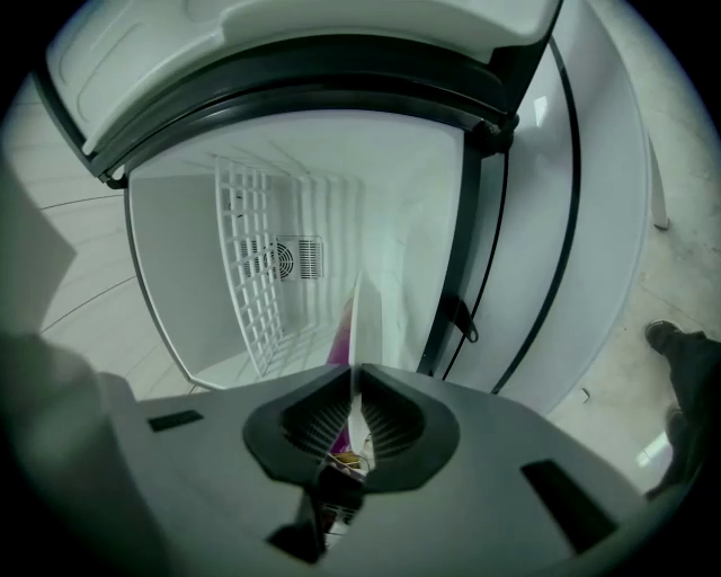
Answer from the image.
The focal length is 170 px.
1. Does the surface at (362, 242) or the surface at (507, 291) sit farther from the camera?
surface at (362, 242)
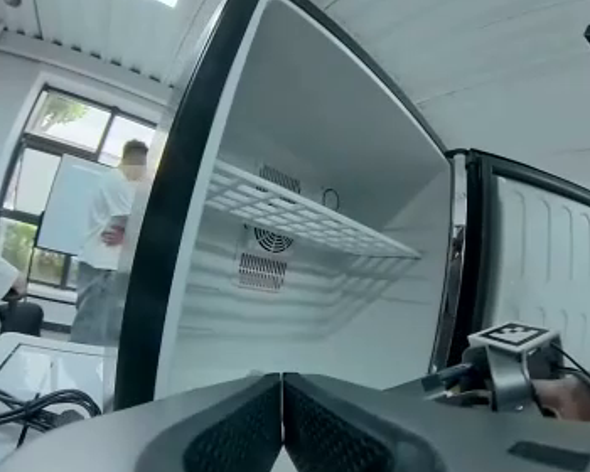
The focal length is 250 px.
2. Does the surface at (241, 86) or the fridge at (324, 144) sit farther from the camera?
fridge at (324, 144)
